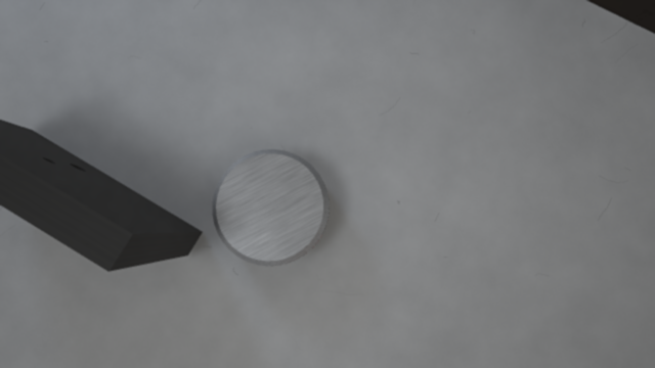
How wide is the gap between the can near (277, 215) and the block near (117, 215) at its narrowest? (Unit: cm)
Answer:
1.8cm
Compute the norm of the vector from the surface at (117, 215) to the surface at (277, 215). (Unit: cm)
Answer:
10.2cm
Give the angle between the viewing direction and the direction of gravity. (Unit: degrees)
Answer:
6 degrees
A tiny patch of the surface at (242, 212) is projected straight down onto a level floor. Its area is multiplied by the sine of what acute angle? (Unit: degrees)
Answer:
90 degrees
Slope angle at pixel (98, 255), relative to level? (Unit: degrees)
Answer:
0 degrees
